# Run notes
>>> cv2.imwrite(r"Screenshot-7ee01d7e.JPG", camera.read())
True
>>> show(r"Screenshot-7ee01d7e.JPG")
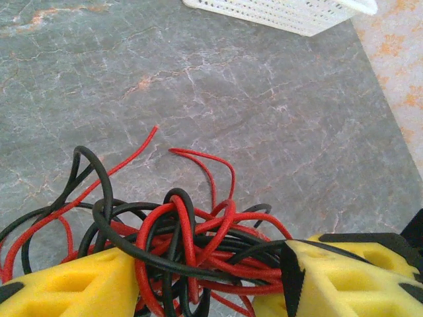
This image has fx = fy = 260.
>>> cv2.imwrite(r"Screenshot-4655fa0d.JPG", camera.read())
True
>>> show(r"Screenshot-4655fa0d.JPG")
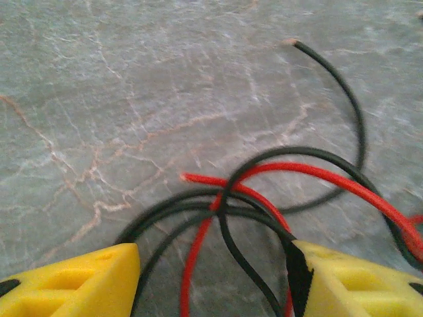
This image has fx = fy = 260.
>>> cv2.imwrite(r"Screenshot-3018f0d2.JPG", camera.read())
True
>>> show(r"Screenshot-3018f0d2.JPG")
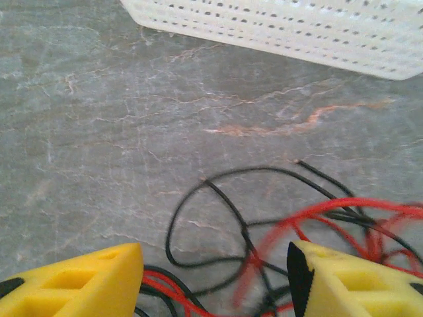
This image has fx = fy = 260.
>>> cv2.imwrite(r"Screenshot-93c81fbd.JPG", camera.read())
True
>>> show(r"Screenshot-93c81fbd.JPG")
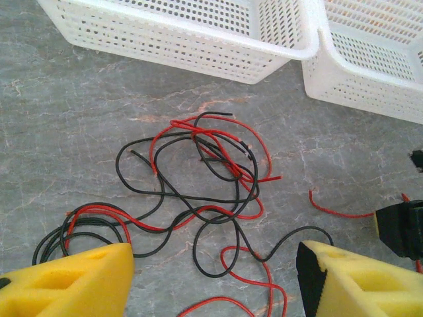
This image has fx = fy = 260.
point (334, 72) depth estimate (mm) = 338
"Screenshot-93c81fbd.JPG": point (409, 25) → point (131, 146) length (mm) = 590
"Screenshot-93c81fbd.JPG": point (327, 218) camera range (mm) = 345
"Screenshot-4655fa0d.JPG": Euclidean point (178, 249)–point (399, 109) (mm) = 134
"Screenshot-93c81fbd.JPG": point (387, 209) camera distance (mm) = 299
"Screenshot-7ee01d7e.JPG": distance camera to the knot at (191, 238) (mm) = 90
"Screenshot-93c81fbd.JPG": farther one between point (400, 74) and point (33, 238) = point (400, 74)
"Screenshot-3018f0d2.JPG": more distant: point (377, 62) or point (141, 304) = point (377, 62)
